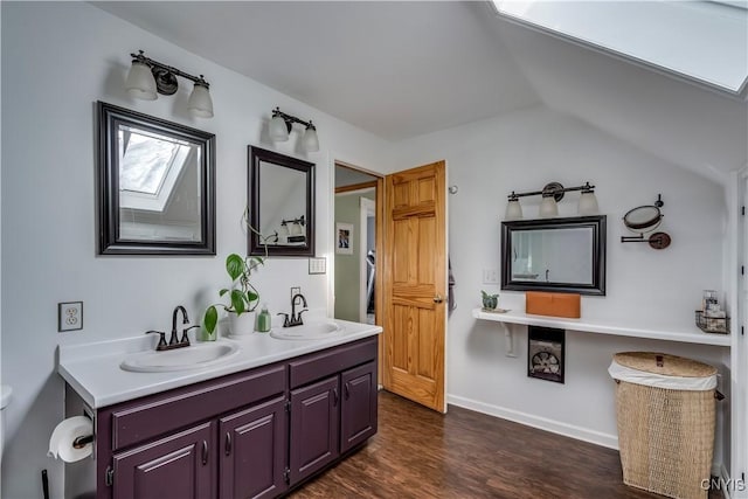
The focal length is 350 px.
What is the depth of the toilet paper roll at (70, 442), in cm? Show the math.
Edge pixels: (71, 416), (71, 463)
True size ~ 17.3 cm
Size in the image = 463 - 416 = 47 px
Distance = focal length * true size / size in the image = 350 * 17.3 / 47 = 128.8 cm
